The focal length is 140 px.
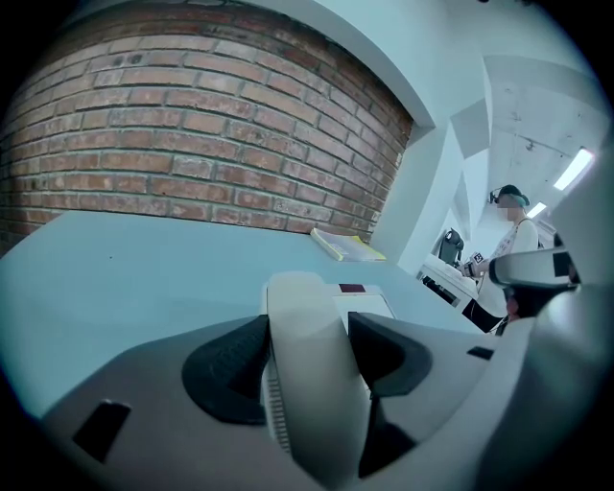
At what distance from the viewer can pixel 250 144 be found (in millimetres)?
327

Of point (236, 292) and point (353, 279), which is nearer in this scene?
point (236, 292)

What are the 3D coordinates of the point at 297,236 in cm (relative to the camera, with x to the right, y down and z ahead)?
(-3.8, -2.7, 49.4)

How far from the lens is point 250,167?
1.170 feet

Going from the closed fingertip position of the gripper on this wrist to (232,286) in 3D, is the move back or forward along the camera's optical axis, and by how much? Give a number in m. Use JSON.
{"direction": "forward", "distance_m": 0.106}

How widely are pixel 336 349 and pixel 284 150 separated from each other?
1.500ft

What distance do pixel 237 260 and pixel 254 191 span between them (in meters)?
0.219

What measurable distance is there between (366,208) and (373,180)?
0.417 ft

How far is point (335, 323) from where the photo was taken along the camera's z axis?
0.281 ft

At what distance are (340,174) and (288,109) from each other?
0.886ft

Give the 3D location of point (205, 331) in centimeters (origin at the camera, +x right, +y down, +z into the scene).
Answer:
(-4.9, 4.2, 5.4)

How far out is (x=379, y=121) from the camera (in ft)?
1.454

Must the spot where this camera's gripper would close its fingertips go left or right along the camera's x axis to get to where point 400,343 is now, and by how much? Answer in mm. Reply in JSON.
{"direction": "right", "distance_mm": 30}

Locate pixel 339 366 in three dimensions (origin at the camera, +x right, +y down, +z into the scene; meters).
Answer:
(0.018, 0.073, 0.070)

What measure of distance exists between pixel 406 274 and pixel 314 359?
21.82 inches

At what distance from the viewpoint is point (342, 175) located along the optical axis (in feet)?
1.621

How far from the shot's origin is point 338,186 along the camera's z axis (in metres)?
0.508

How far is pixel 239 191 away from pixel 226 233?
0.408 feet

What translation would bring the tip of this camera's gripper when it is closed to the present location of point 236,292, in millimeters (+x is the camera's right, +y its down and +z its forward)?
(-121, 23, 96)

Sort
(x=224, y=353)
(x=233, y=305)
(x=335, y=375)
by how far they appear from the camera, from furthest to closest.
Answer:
(x=233, y=305), (x=335, y=375), (x=224, y=353)

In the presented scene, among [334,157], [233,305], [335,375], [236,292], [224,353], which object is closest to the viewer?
[224,353]

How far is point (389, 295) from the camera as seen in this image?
1.067ft

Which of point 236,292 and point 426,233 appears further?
point 426,233

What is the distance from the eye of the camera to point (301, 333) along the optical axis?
3.10 inches

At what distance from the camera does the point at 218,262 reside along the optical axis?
250mm

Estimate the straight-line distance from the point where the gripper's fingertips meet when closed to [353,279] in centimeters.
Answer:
26.2

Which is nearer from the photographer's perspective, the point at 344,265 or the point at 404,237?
the point at 344,265
